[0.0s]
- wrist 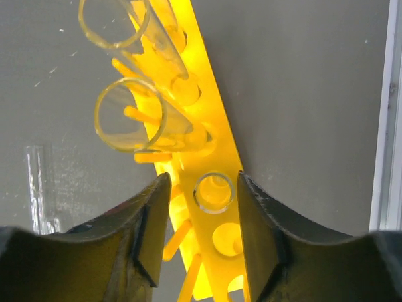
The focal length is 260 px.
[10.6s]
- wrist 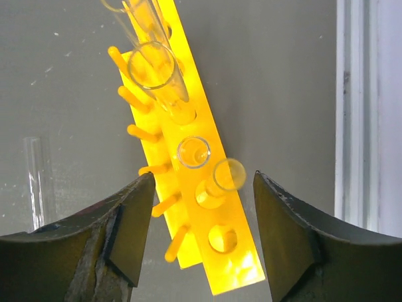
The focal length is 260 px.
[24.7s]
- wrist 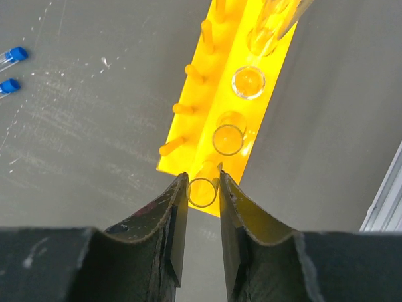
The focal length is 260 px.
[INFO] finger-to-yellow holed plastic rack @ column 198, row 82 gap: 14 cm
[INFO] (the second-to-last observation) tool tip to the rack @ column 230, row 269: 7 cm
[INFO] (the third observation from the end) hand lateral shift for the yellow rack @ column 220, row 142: 1 cm to the right
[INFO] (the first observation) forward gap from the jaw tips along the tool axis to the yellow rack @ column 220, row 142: 2 cm
